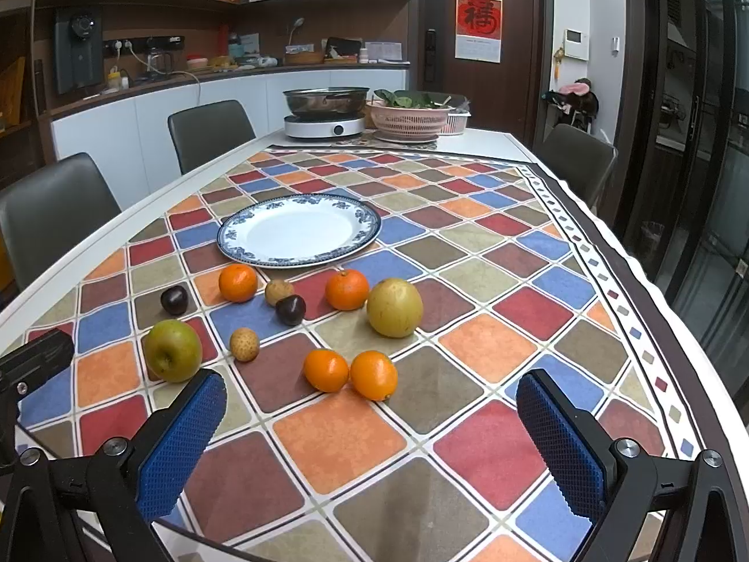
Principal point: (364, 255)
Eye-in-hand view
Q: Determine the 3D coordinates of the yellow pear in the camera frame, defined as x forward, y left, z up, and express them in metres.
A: (0.280, -0.019, -0.032)
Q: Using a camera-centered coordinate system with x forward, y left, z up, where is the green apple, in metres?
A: (0.228, 0.147, -0.062)
